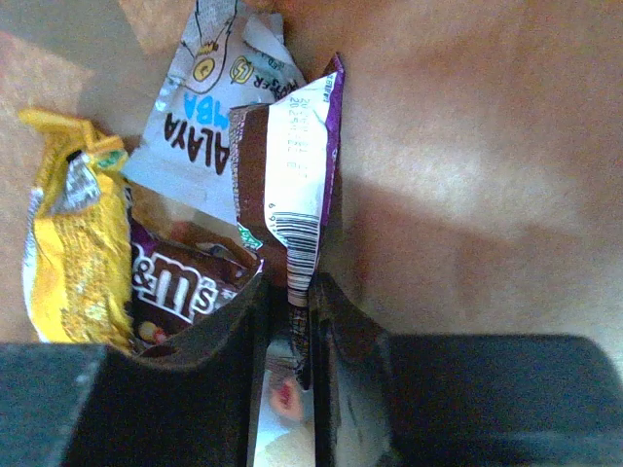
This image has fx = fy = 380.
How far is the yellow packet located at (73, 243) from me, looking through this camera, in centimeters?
I'd estimate 16.3cm.

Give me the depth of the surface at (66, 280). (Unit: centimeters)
It's roughly 16.1cm from the lens.

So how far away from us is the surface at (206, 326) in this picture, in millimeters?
I'd say 89mm.

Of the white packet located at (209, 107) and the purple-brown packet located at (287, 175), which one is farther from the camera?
The white packet sits farther back.

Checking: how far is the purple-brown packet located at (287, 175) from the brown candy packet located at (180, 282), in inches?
About 2.8in.

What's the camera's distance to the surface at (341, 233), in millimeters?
Close to 153mm.

